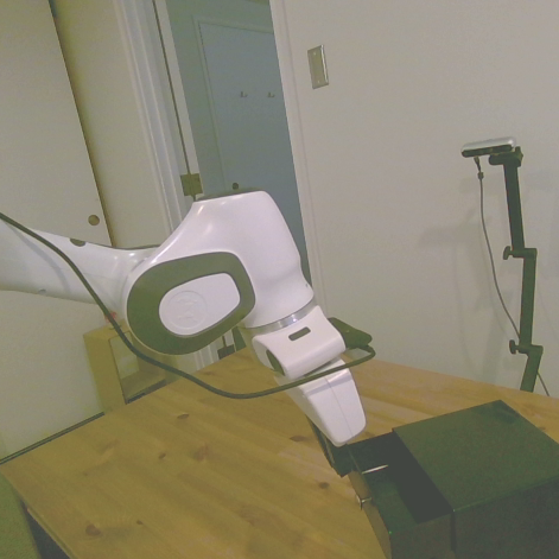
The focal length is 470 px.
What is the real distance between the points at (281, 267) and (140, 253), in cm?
15.6
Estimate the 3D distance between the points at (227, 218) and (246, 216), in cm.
1.7
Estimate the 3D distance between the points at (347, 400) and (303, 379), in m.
0.05
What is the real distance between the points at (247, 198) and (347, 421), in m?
0.23
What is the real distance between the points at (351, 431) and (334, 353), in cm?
7.7
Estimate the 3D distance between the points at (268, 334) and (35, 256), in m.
0.23
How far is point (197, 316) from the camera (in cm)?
40.4
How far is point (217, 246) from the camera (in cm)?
42.3
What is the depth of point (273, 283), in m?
0.45
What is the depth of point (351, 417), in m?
0.44
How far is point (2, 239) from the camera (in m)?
0.41
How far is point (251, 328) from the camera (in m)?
0.46
